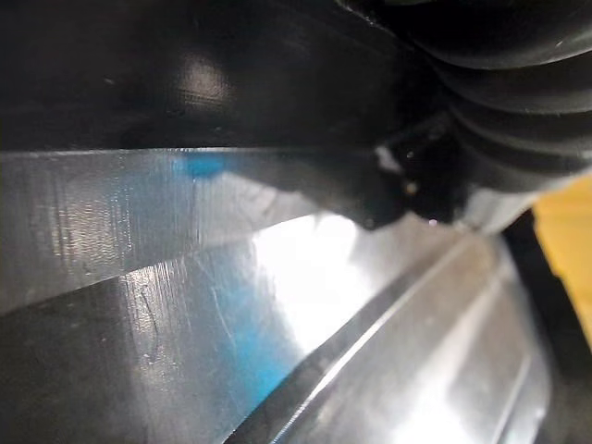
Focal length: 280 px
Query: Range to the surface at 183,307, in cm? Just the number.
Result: 7.0
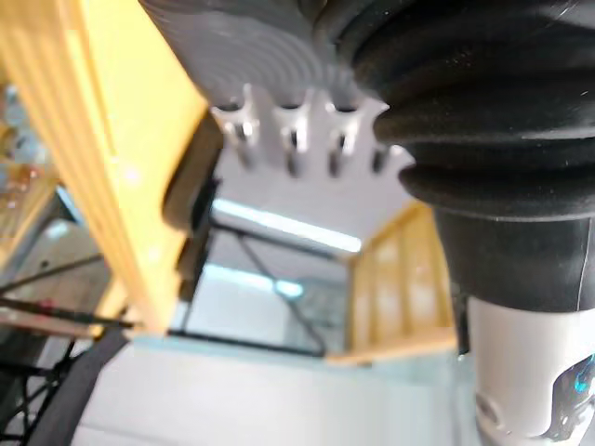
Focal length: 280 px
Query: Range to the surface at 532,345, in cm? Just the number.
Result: 7.0
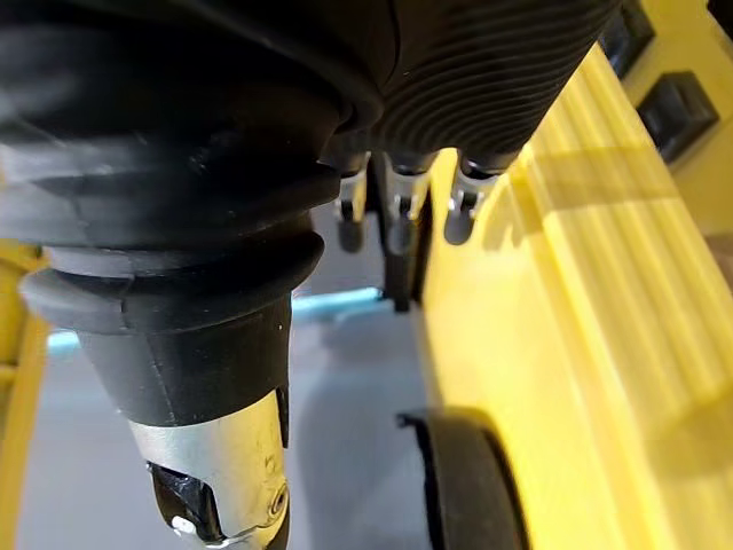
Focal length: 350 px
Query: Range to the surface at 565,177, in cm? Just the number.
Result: 15.2
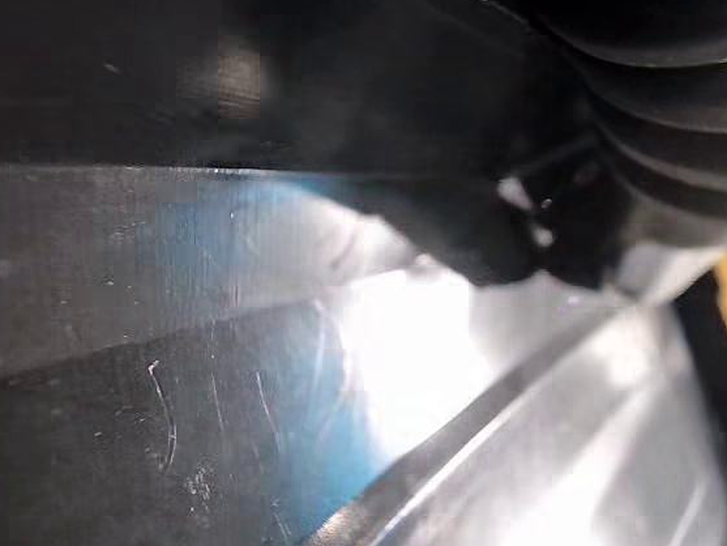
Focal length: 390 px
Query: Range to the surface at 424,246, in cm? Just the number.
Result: 9.6
